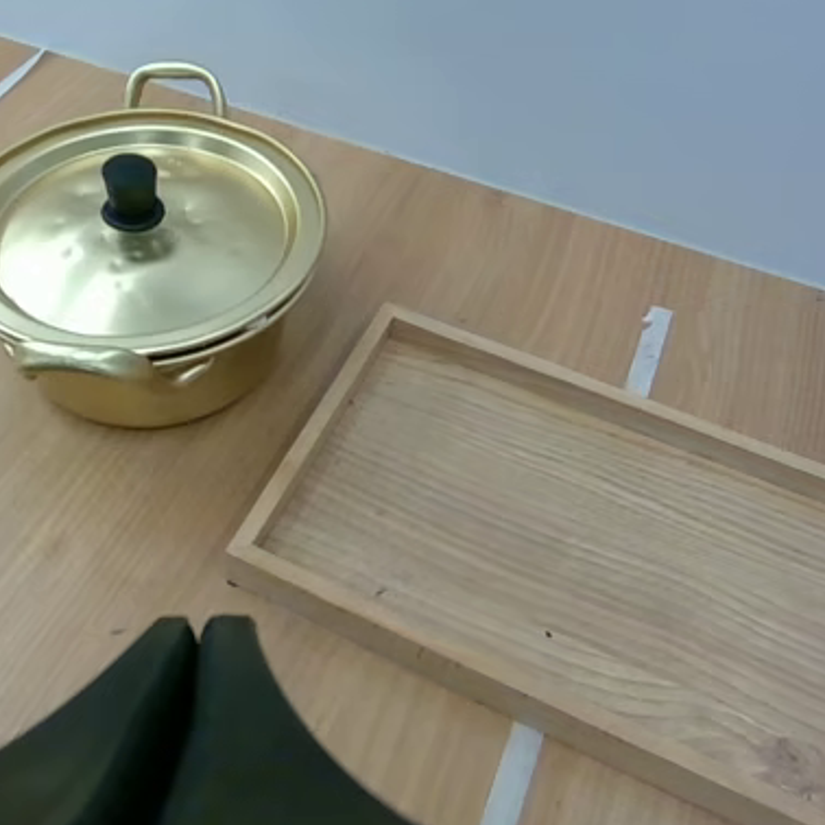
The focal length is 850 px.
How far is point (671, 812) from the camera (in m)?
0.302
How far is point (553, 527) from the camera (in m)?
0.364
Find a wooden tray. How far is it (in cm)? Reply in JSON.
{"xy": [682, 596], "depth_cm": 34.5}
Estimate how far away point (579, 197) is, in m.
0.500
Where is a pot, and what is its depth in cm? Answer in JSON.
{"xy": [134, 252], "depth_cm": 36.4}
